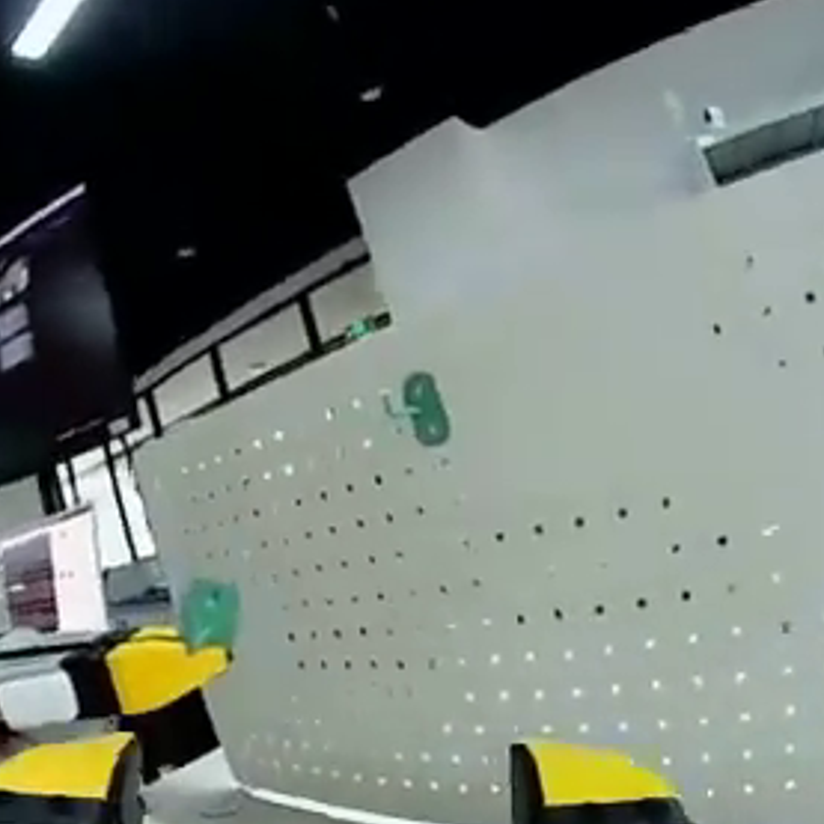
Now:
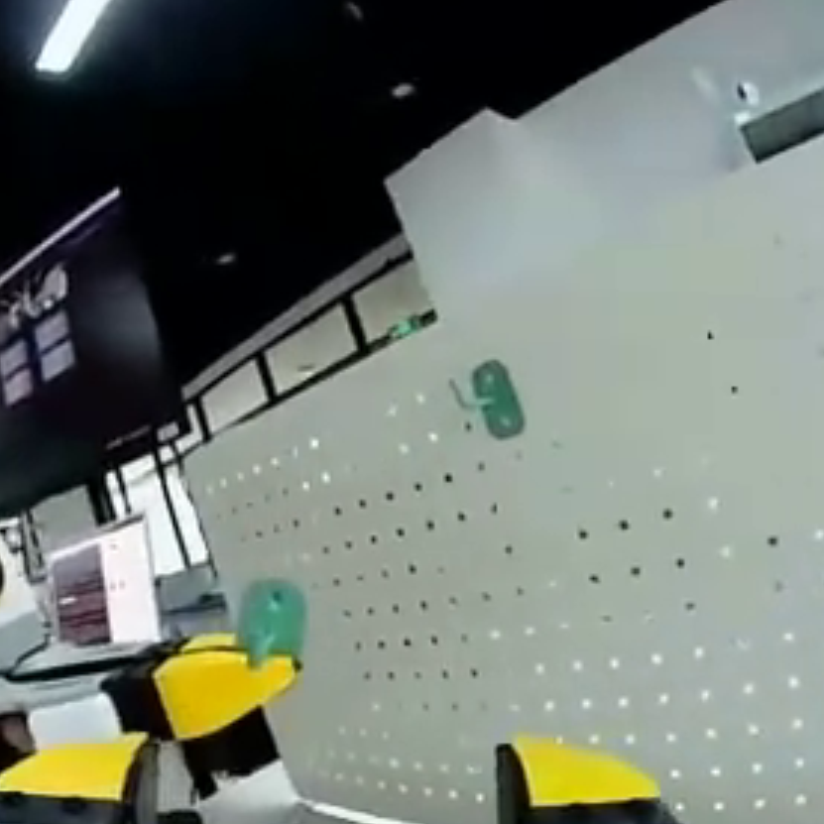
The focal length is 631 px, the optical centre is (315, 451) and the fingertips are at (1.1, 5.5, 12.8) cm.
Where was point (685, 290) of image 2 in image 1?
[630, 301]
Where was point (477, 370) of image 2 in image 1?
[408, 380]
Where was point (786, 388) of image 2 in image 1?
[725, 400]
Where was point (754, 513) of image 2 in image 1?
[694, 515]
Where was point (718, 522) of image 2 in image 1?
[655, 524]
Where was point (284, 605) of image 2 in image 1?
[220, 603]
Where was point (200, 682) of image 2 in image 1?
[146, 666]
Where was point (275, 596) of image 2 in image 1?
[213, 594]
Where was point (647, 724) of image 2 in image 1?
[564, 715]
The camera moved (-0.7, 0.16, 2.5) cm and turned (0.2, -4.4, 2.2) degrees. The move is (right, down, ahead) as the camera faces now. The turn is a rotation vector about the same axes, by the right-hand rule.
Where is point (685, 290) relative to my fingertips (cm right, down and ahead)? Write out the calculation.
Match in image 1: (630, 301)
Lens distortion: too large to triangulate
Depth by eye ≈ 25.7 cm
Right of the camera ≈ 17.7 cm
Down from the camera ≈ -7.7 cm
From the fingertips = (right, down, depth) - fingertips = (17.7, -7.7, 25.7) - (1.1, 5.5, 12.8) = (16.6, -13.2, 12.9) cm
Would closing now pinch that exact spot? no
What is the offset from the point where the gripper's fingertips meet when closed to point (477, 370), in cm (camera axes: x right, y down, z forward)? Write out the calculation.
Match in image 1: (408, 380)
Lens distortion: too large to triangulate
Depth by eye ≈ 35.1 cm
Right of the camera ≈ 9.3 cm
Down from the camera ≈ -4.7 cm
From the fingertips = (right, down, depth) - fingertips = (9.3, -4.7, 35.1) - (1.1, 5.5, 12.8) = (8.2, -10.2, 22.3) cm
Would closing now pinch that exact spot? no
